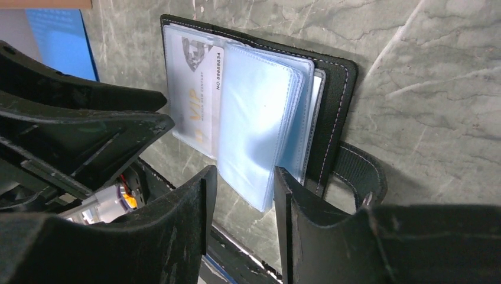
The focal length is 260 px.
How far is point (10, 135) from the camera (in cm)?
15.1
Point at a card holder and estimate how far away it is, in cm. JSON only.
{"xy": [315, 120], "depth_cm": 13.1}
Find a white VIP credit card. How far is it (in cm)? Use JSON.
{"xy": [195, 56], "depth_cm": 17.7}
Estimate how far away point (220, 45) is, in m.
0.159
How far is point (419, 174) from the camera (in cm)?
11.4
